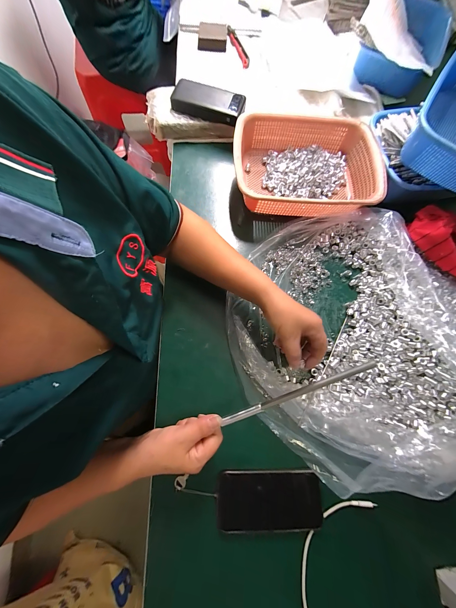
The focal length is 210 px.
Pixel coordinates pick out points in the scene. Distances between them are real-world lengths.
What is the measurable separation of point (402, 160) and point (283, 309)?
0.410m

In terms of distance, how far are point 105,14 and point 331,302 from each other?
3.674 ft

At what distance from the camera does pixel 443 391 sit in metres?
0.351

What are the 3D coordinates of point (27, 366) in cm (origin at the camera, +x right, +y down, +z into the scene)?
(-14.7, 4.6, 15.8)

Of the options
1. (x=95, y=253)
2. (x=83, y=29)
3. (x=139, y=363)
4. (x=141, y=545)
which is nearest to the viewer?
(x=95, y=253)

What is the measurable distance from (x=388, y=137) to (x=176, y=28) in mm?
641

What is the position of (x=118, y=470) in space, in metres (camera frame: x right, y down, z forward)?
(-0.138, 0.209, 0.269)

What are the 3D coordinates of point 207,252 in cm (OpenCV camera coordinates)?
(-3.2, -8.1, 33.6)

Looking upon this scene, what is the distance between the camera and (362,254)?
0.441 metres

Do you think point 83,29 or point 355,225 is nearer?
point 355,225

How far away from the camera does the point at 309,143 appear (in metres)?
0.488

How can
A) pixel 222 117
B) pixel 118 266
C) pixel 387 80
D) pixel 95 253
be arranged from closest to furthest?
pixel 95 253, pixel 118 266, pixel 222 117, pixel 387 80

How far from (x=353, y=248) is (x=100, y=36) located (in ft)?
3.566

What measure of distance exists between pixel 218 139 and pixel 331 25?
52.7 centimetres

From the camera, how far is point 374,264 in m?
0.434

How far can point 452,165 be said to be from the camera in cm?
37.0

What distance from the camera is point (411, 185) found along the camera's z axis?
0.423 m

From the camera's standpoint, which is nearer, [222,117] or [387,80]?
[222,117]

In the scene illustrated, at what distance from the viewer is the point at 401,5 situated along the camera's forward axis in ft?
1.891

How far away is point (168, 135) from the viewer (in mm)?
486

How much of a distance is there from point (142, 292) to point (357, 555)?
1.630 ft

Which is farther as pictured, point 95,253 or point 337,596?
point 337,596

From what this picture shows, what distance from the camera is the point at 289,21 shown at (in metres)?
0.620
